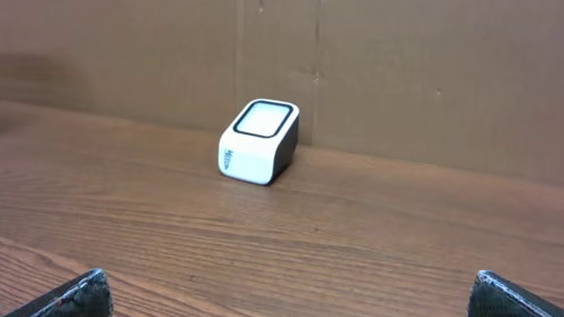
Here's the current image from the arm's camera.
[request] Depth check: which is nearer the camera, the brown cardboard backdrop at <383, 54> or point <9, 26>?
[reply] The brown cardboard backdrop at <383, 54>
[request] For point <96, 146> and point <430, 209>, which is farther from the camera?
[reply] Point <96, 146>
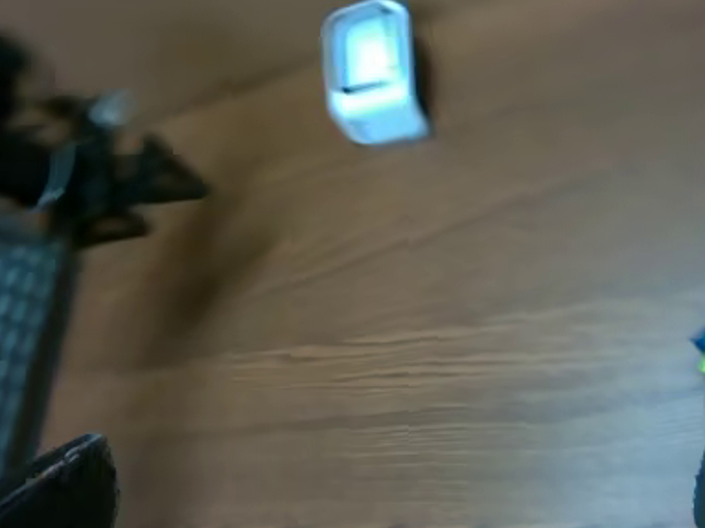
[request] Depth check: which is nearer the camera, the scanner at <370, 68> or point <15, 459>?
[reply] The scanner at <370, 68>
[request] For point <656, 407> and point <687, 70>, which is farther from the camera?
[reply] Point <687, 70>
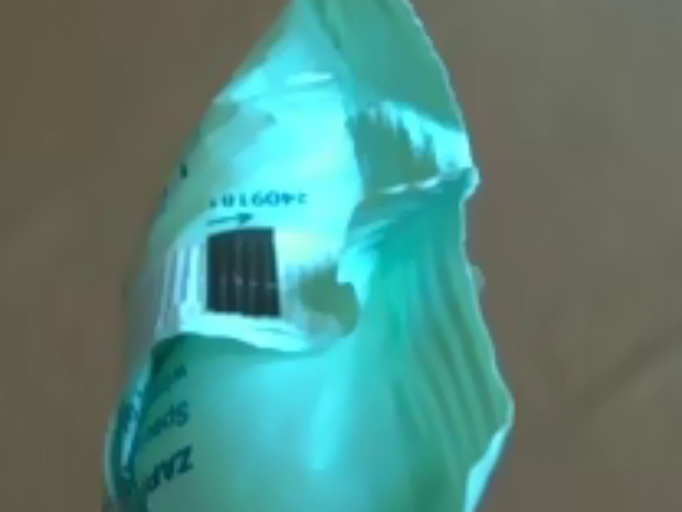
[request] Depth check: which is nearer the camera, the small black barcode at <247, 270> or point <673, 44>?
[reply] The small black barcode at <247, 270>
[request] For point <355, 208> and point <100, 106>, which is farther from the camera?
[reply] Point <100, 106>
